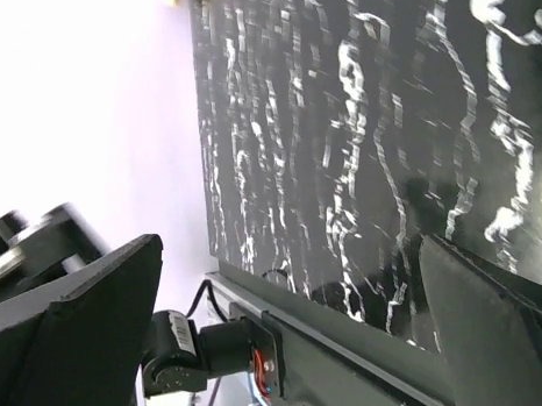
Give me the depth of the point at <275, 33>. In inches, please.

17.5

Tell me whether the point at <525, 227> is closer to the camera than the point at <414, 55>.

yes

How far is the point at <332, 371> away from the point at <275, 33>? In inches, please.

12.6

